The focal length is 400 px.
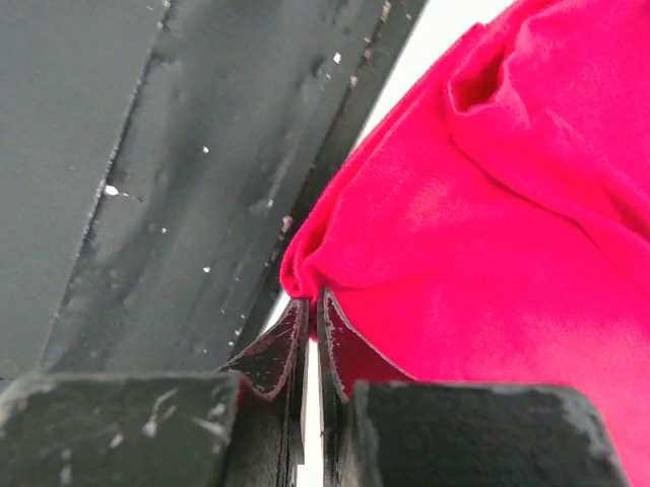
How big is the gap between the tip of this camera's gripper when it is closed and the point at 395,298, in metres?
0.031

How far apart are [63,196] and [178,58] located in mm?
58

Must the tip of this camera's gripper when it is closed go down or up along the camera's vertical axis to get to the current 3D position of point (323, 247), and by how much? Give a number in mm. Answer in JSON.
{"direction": "up", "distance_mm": 20}

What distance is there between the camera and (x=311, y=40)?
0.129 m

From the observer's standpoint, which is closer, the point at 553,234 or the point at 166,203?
the point at 166,203

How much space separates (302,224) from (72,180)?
0.251 ft

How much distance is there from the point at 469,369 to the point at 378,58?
125 mm

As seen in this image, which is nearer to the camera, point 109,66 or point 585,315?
point 109,66

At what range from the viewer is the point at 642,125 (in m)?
0.148

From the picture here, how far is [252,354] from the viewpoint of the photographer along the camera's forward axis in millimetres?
89

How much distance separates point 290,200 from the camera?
14.1 cm

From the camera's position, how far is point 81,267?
0.446 ft

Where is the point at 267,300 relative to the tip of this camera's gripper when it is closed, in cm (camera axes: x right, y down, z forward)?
(-1.8, 0.0, 0.1)

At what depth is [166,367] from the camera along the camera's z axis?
0.152m

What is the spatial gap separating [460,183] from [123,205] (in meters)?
0.119

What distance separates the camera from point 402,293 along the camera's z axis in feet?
0.502

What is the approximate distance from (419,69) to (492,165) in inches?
1.70

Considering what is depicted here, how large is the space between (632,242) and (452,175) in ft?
0.254

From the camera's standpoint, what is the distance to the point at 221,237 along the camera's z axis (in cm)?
14.2

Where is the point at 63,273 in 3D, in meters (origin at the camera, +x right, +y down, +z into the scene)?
(-0.090, 0.009, 0.135)

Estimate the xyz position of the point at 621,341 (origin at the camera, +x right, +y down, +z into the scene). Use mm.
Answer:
(128, 41, 169)

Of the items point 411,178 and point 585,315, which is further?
point 585,315

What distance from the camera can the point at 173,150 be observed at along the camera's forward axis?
0.131 metres

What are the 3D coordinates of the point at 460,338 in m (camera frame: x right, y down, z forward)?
(0.055, 0.037, 0.160)

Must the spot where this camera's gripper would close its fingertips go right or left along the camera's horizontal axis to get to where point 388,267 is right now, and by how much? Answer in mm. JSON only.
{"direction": "right", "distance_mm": 27}

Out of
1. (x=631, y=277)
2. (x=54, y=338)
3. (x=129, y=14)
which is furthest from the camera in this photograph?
(x=631, y=277)

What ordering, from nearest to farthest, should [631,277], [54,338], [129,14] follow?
[129,14] < [54,338] < [631,277]
